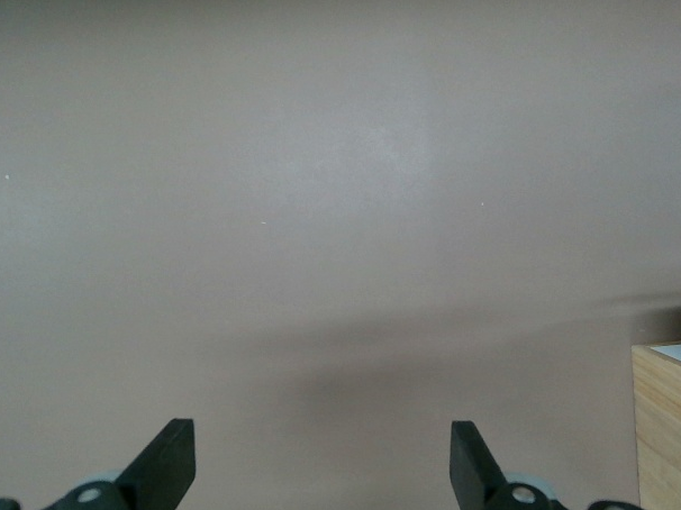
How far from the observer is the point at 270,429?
0.587 m

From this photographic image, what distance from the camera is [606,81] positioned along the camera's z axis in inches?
20.49

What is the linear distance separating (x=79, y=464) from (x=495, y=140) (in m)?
0.706

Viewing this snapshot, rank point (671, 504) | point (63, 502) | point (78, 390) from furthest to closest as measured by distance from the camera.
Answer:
point (78, 390) → point (671, 504) → point (63, 502)

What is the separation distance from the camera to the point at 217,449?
59.3cm

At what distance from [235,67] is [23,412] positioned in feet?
1.790

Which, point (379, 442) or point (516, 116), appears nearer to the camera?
point (516, 116)

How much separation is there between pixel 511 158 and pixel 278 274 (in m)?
0.328

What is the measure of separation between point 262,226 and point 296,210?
48 mm

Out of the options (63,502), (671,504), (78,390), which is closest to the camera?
(63,502)

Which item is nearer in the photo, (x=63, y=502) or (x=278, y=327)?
(x=63, y=502)

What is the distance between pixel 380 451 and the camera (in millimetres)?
582

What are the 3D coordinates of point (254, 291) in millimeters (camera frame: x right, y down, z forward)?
(-112, 48, 570)

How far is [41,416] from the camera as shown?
23.60 inches

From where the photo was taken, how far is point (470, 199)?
1.783 ft

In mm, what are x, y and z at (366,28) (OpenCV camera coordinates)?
(32, -274, 530)

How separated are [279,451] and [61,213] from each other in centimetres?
42.6

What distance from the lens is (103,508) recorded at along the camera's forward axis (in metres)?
0.100

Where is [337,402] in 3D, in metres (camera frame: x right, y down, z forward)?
(-0.003, 0.198, 0.579)

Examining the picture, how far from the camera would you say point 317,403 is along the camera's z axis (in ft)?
1.905

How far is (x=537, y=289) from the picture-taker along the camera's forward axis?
55.1 centimetres

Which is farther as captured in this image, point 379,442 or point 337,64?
point 379,442

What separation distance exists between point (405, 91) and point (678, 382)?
46.1 centimetres
